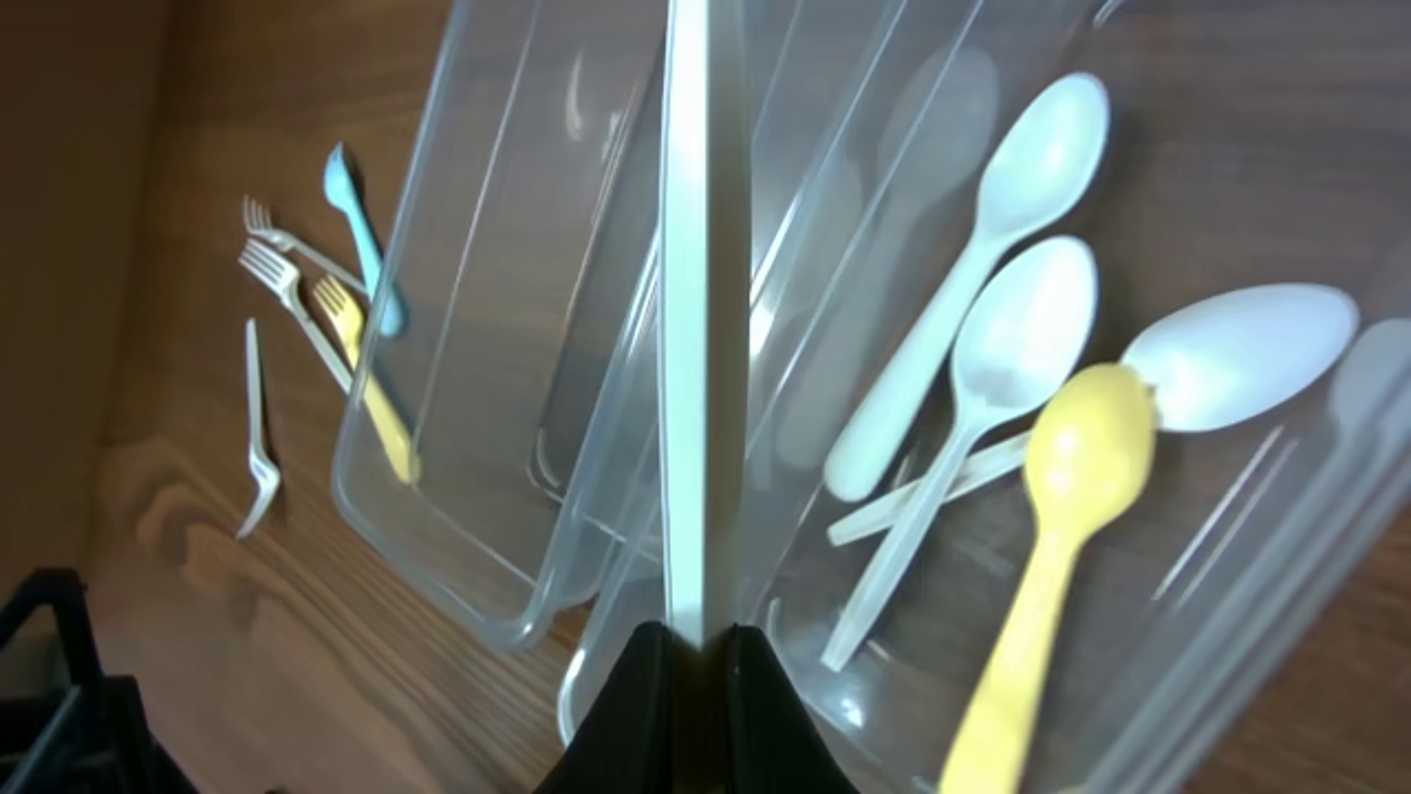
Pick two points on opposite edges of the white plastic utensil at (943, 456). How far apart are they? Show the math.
Physical size ≈ 15.0 cm
Edge pixels: (846, 602), (1084, 246)
Size in pixels = √((1084 − 846)² + (602 − 246)²) = 428 px
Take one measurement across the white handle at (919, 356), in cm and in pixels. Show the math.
Physical size ≈ 10.6 cm
Edge pixels: (836, 496), (990, 240)
Size in pixels = √((990 − 836)² + (496 − 240)²) = 299 px
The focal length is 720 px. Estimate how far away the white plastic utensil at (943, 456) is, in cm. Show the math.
Depth = focal length × physical size / size in pixels = 720 × 15.0 / 428 = 25.2 cm
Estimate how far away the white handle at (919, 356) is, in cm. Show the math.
Depth = focal length × physical size / size in pixels = 720 × 10.6 / 299 = 25.5 cm
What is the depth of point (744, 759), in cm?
6.1
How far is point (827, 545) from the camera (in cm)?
27.9
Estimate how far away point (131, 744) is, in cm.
22.3
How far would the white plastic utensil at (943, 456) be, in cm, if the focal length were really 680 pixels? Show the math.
Depth = focal length × physical size / size in pixels = 680 × 15.0 / 428 = 23.8 cm
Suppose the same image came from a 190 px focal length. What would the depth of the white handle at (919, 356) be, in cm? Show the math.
Depth = focal length × physical size / size in pixels = 190 × 10.6 / 299 = 6.7 cm
